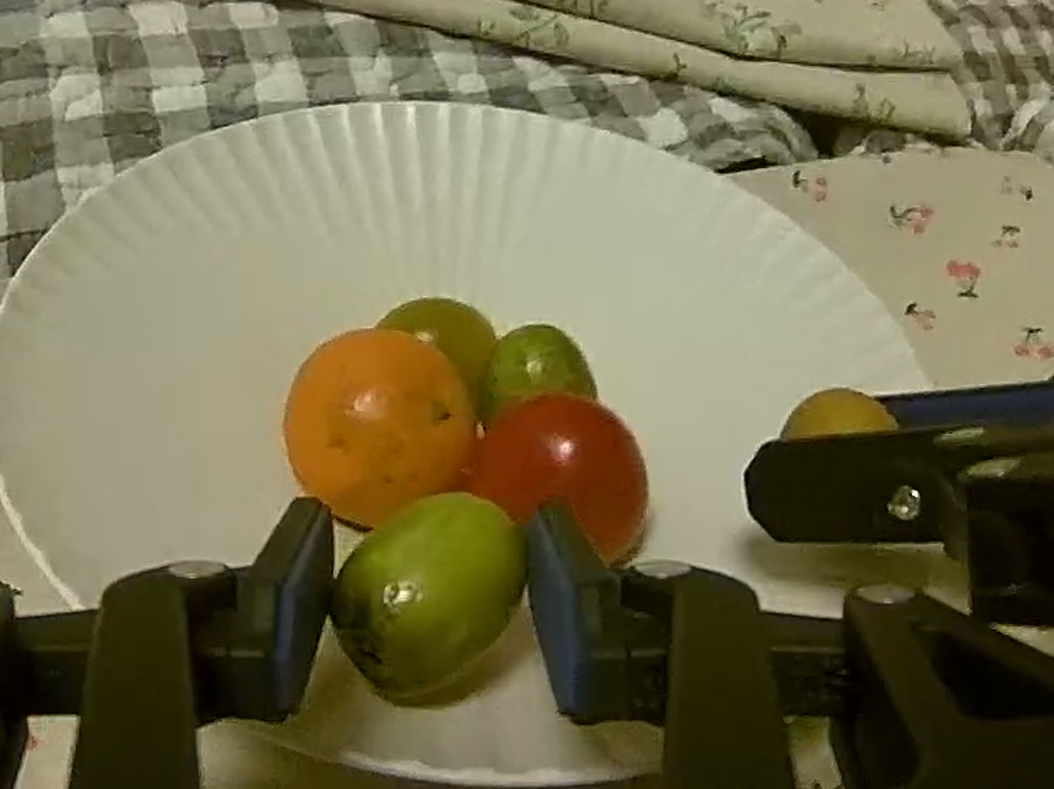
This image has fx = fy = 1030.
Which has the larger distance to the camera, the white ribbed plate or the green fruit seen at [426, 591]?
white ribbed plate
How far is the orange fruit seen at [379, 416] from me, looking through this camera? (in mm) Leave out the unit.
202
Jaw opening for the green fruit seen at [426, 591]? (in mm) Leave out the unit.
33
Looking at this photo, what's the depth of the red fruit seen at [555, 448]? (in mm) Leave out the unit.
196
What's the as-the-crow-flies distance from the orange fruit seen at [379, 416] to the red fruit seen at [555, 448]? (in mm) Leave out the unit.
35
